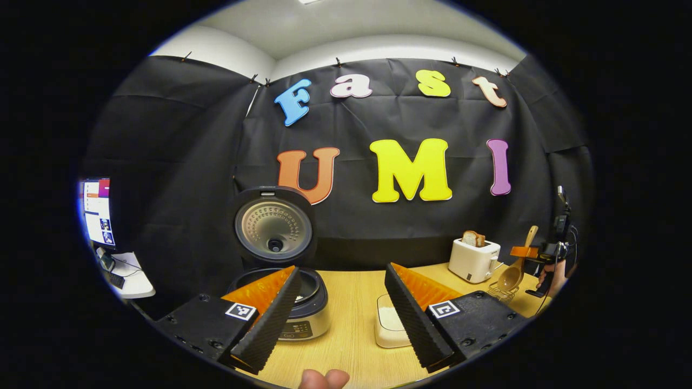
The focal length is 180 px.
Determine whether the spot at pixel <465, 232> or the spot at pixel <280, 221> is closer to the camera.
spot at pixel <280, 221>
Which is nearer to us in this shot, the spot at pixel <283, 232> or the spot at pixel <432, 253>?
spot at pixel <283, 232>
What's the depth of the spot at pixel <441, 137> in this frame? In millimetres, please. Leave out the unit.
607
